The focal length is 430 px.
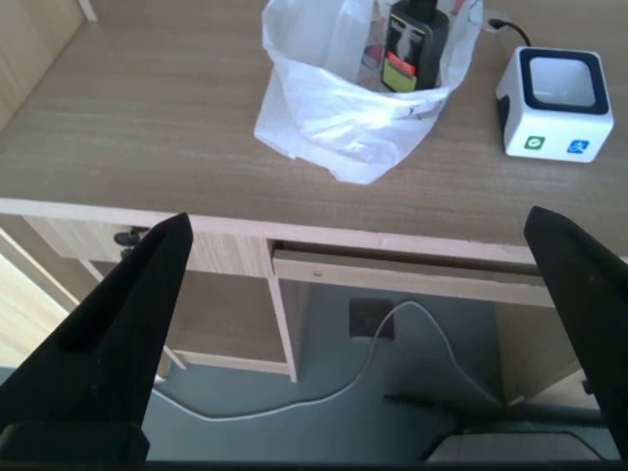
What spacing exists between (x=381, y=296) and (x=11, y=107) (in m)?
0.882

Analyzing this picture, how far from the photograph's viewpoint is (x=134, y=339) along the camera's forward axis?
9.3 centimetres

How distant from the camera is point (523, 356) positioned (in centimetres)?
91.0

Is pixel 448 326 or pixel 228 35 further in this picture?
pixel 448 326

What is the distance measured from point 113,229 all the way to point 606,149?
55.1 centimetres

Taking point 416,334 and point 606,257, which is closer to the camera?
point 606,257

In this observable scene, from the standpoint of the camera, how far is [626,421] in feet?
0.279

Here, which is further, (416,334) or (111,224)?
(416,334)

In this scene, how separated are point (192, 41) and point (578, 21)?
545 millimetres

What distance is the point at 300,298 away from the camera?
2.902ft

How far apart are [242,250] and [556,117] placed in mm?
353

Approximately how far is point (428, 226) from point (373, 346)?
2.289 ft

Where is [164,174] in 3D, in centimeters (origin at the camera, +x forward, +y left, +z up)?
(45.4, 15.6, 6.2)

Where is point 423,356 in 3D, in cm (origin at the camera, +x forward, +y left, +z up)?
(104.0, -26.1, -29.3)

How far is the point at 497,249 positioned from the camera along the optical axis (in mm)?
413

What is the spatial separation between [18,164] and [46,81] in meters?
0.139

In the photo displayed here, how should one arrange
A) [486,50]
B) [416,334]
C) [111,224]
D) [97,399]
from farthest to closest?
[416,334] > [486,50] > [111,224] > [97,399]

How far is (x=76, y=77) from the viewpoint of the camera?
545mm

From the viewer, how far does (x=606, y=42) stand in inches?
23.47

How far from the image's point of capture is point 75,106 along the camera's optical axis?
0.514m

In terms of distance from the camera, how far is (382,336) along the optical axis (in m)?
1.070

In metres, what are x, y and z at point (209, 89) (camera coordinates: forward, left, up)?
(0.533, 0.127, 0.176)

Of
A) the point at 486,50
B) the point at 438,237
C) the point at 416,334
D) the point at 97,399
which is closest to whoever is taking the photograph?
the point at 97,399
